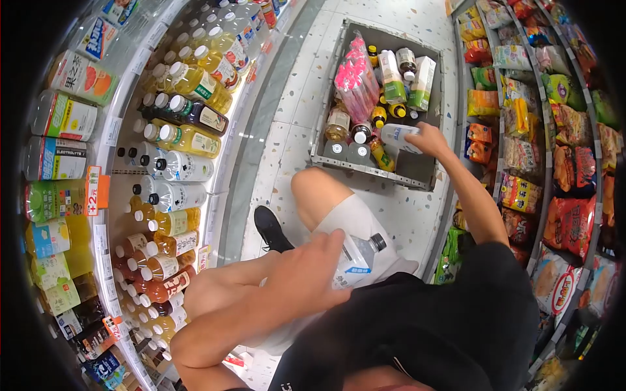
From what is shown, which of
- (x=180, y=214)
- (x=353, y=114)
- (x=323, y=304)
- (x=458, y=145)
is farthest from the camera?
(x=458, y=145)

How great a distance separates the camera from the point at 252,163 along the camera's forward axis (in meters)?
0.85

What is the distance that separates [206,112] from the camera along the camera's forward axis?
443 millimetres

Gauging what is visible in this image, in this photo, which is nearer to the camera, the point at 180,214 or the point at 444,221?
the point at 180,214

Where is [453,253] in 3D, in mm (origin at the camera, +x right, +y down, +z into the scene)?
(586, 251, 753)

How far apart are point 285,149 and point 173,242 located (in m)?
0.59

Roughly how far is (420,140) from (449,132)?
1.825ft

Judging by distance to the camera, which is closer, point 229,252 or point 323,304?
point 323,304

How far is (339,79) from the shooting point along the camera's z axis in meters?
0.47

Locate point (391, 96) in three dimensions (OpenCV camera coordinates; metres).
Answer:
(0.245, -0.375, 0.640)

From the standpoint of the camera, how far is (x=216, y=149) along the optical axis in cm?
56.7

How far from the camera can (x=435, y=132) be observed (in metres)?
0.48

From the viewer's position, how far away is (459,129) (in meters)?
0.83

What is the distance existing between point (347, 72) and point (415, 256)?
0.87 meters

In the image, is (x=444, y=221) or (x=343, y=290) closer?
(x=343, y=290)

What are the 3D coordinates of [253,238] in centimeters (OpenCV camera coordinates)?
(-32.6, 18.5, 87.0)

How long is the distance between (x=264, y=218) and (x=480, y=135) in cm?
107.0

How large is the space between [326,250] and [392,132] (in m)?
0.52

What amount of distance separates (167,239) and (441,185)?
1147 millimetres

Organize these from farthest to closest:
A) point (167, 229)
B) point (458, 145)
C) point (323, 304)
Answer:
point (458, 145) > point (167, 229) > point (323, 304)

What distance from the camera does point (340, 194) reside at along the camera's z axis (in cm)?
56.6

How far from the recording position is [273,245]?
2.534 feet

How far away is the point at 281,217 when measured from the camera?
0.88 metres
